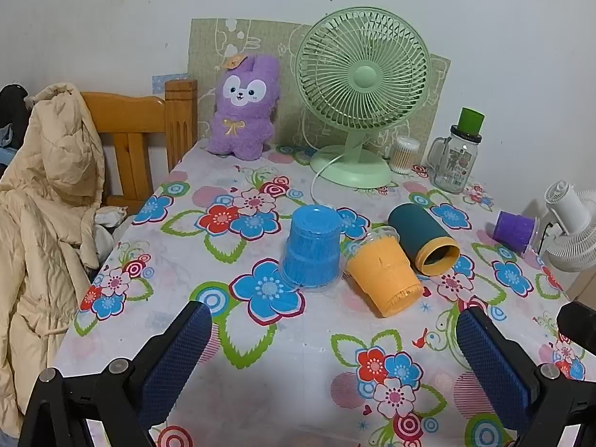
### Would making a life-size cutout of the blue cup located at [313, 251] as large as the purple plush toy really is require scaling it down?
no

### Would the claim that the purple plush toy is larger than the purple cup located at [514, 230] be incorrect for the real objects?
no

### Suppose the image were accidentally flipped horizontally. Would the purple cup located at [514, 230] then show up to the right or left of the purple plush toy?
left

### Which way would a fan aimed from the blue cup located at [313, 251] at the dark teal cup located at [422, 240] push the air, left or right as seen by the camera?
right

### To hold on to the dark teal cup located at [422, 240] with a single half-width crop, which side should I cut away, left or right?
left

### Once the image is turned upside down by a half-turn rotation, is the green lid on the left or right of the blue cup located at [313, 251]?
left

